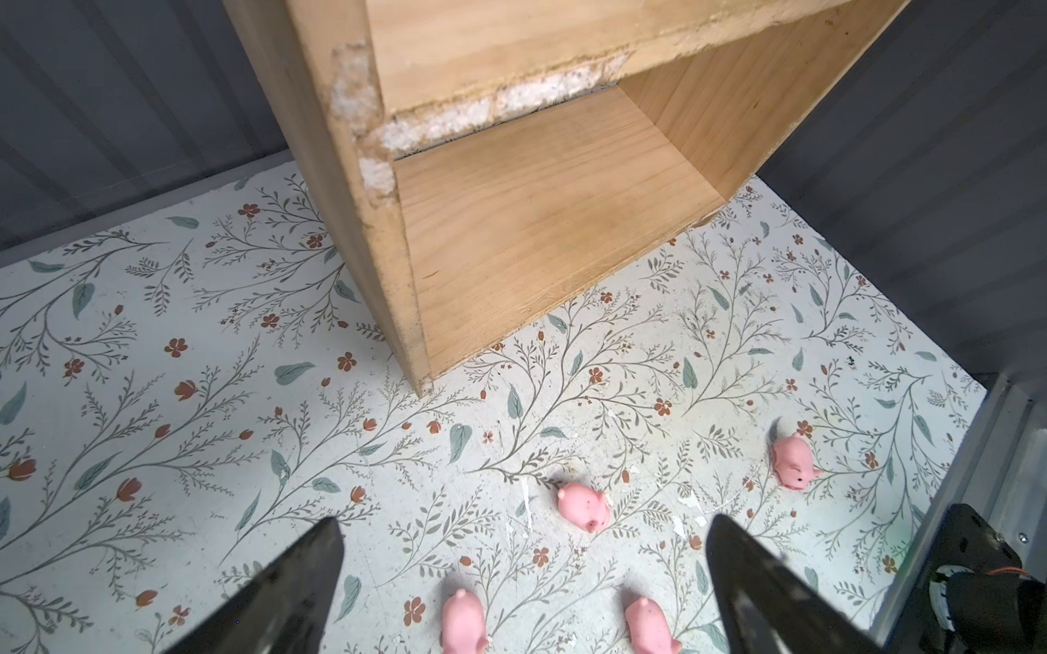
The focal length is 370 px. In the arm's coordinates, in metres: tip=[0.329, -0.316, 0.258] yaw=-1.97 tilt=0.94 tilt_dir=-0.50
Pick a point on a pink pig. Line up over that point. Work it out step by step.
Pink pig: at (583, 505)
Where the gripper would land: (478, 530)
Gap right in the image ~ 0.085 m
Gap up in the image ~ 0.017 m
Image right, in the arm's axes = (cos(yaw), sin(yaw)) = (cos(-1.97), sin(-1.97)) = (-0.389, -0.921)
Image up, in the arm's axes = (-sin(yaw), cos(yaw)) = (0.921, -0.389)
Move = gap right * image right + gap up * image up = 0.085 * (-0.389, -0.921) + 0.017 * (0.921, -0.389) = (-0.017, -0.085) m
New position = tip + move = (0.329, -0.316) + (-0.017, -0.085) = (0.312, -0.401) m
Distance to move = sqrt((-0.017)**2 + (-0.085)**2) = 0.087 m
Lined up already (within 0.02 m)? 0.087 >= 0.02, so no
